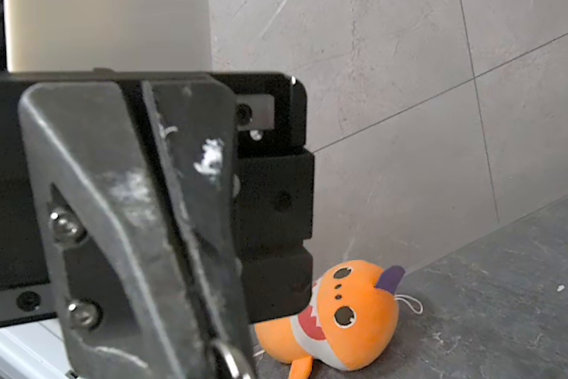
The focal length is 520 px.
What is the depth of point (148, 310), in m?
0.083
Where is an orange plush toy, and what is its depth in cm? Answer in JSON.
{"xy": [341, 333], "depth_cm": 56.1}
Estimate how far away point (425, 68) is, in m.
0.700
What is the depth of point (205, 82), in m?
0.124
